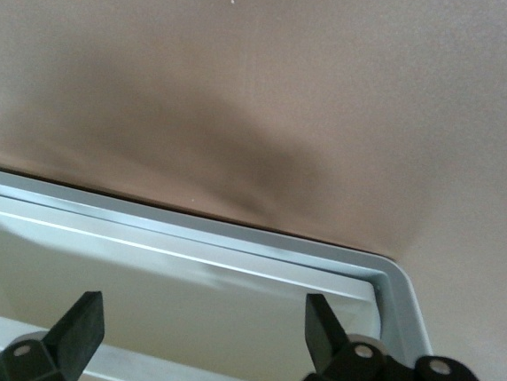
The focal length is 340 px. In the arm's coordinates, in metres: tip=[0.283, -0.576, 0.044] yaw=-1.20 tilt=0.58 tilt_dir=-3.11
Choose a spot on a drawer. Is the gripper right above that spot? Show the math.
Drawer: pixel (206, 250)
Going straight down, the gripper lands at: (204, 312)
Error right in the picture ≈ -0.008 m
Error up in the picture ≈ 0.004 m
Picture right, in the arm's axes = (cos(yaw), sin(yaw)) = (cos(-1.20), sin(-1.20)) = (0.362, -0.932)
Picture up, in the arm's axes = (-sin(yaw), cos(yaw)) = (0.932, 0.362)
Move = error right · picture right + error up · picture up = -0.008 · (0.362, -0.932) + 0.004 · (0.932, 0.362) = (0.001, 0.009) m
New position = tip + move = (0.283, -0.576) + (0.001, 0.009) = (0.284, -0.567) m
Length of the move = √(0.001² + 0.009²) = 0.009 m
Lined up (within 0.02 m)? 0.009 < 0.02, so yes
